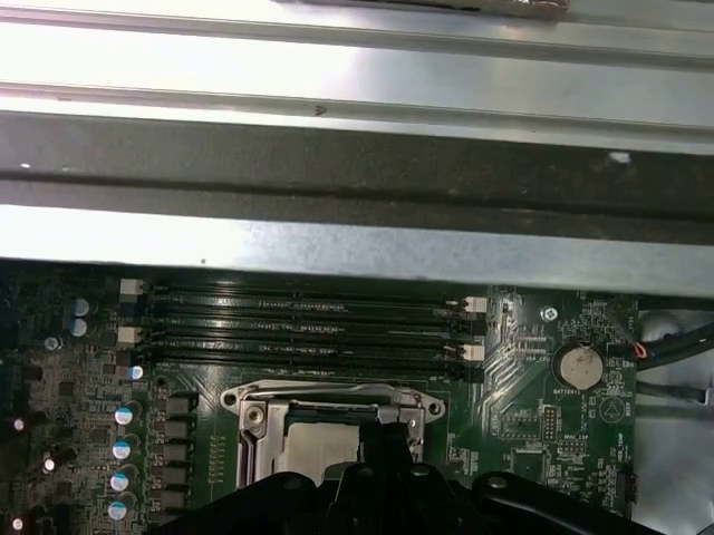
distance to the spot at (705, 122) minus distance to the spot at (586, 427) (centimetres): 3.3
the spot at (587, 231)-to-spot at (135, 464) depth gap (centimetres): 14.2
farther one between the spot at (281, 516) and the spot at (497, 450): spot at (497, 450)
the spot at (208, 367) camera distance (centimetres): 20.2
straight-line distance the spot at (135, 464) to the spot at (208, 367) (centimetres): 5.5
